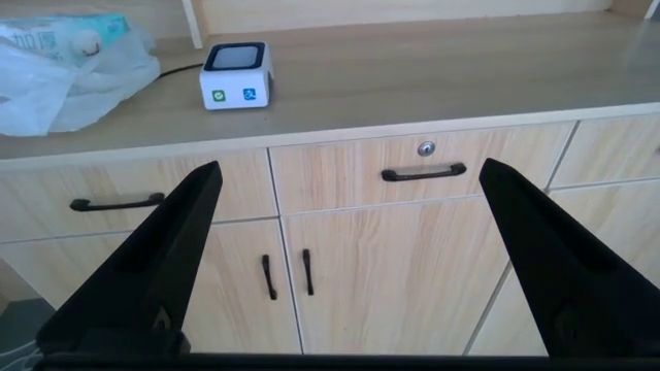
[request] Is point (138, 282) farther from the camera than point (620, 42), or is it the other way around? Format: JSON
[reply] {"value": "point (620, 42)"}
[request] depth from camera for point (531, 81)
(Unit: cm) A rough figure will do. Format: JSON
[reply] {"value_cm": 57}
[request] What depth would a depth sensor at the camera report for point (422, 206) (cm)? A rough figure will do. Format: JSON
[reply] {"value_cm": 58}
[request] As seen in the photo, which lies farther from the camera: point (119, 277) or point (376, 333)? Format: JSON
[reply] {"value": "point (376, 333)"}
